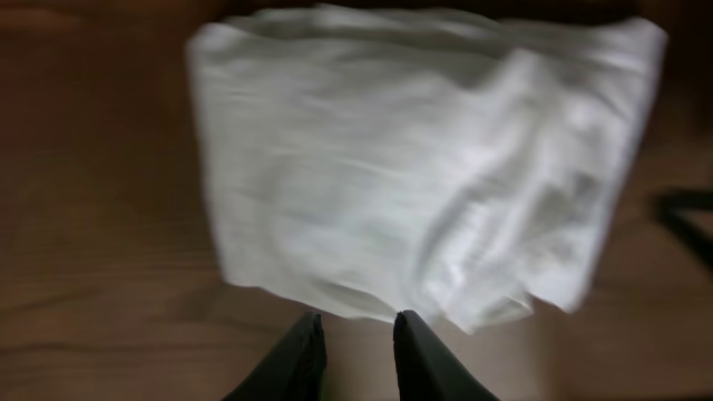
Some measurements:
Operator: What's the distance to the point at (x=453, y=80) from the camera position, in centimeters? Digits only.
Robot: 16.0
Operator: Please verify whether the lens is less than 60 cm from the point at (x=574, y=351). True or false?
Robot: True.
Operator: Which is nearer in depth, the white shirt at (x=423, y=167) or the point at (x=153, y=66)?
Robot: white shirt at (x=423, y=167)
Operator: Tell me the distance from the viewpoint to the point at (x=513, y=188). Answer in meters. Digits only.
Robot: 0.183
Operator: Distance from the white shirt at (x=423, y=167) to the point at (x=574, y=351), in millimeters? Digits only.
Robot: 239
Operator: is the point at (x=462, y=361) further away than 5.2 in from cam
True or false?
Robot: True.
